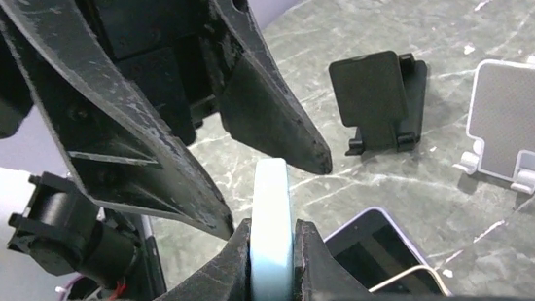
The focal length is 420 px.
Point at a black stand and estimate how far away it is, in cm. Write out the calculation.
Position in the image: (378, 81)
Edges: (375, 53), (392, 147)
Apparent span = √((392 − 375)² + (147 − 53)²) = 96 px
Real span ≈ 9.6 cm
Distance = focal length × real span / apparent span = 420 × 9.6 / 96 = 42.0 cm
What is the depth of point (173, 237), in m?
0.52
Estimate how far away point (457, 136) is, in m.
0.41
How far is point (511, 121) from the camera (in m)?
0.34
